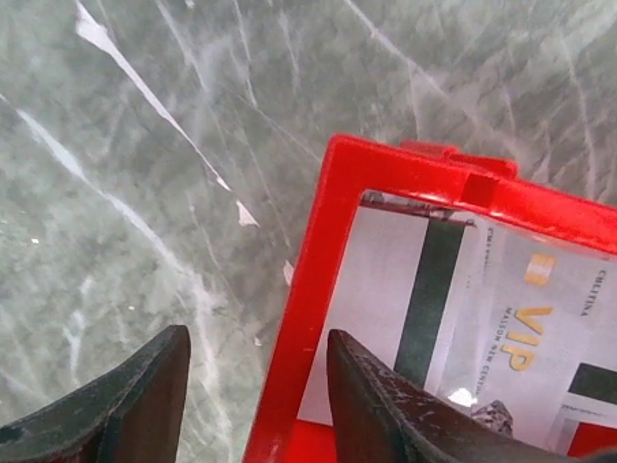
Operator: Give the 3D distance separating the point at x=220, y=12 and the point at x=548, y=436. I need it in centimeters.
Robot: 20.1
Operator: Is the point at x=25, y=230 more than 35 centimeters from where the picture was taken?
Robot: No
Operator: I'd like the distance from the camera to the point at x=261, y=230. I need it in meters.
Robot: 0.202
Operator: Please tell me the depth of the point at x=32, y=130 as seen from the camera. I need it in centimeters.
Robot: 19.1
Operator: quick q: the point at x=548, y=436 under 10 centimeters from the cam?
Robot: No
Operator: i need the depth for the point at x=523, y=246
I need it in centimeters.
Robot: 19.6
